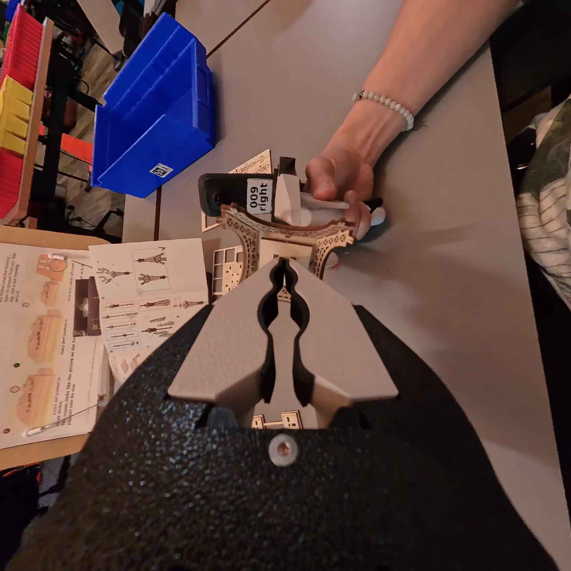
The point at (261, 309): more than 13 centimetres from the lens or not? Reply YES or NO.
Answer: NO
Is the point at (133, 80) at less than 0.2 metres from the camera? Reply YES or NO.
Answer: NO
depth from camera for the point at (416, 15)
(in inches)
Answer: Depth: 8.8 inches.
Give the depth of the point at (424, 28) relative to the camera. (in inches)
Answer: About 8.7 inches.
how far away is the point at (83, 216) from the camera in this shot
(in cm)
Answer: The camera is 286.1 centimetres from the point at (83, 216).
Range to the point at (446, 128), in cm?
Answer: 24.9 centimetres from the camera.
